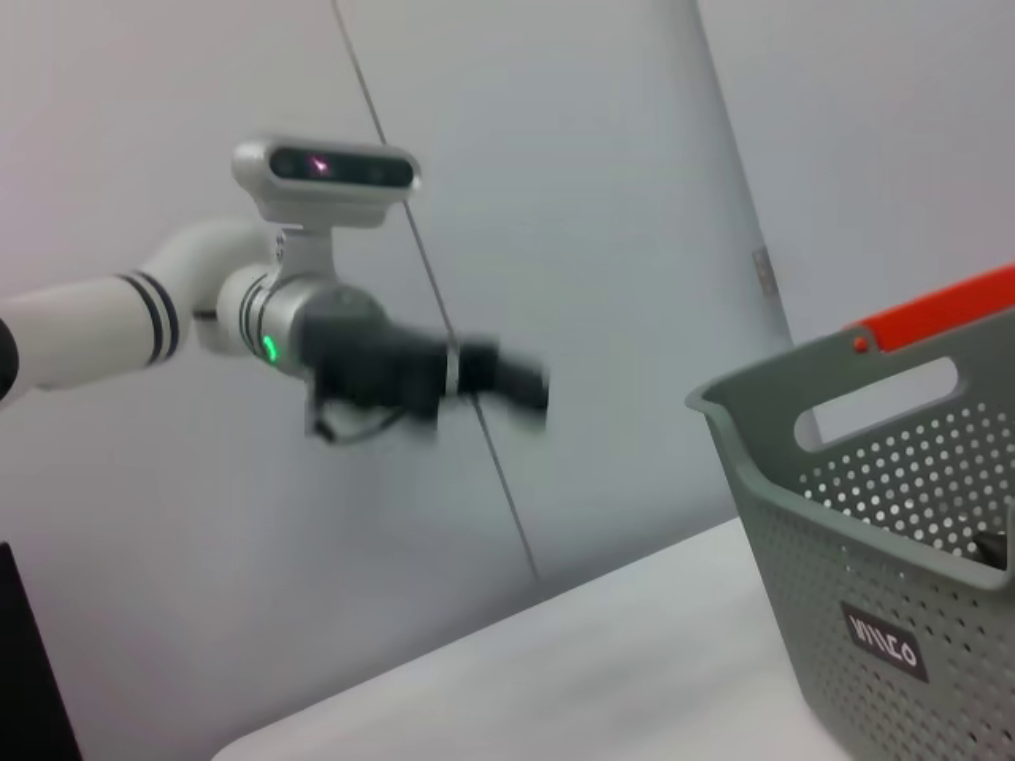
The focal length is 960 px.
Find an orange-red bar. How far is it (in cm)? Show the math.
Position in the image: (977, 297)
Endpoints: (935, 293), (949, 329)
Size in the image = √((949 - 935)² + (329 - 293)²) = 39 px
True size ≈ 2.4 cm
Depth = focal length × true size / size in the image = 960 × 2.4 / 39 = 59.1 cm
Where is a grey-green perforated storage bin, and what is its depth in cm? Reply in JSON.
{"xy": [893, 611], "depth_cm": 38.3}
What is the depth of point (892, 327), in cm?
59.9
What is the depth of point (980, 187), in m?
0.771
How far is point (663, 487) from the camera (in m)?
0.899
